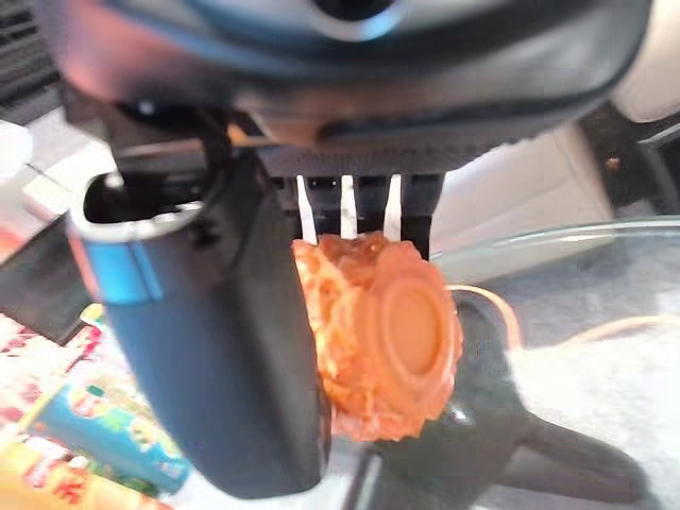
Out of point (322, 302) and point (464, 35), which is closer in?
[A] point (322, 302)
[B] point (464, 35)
[B]
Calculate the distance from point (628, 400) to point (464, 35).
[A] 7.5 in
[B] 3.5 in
[A]
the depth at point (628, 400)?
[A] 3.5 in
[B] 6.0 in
[B]
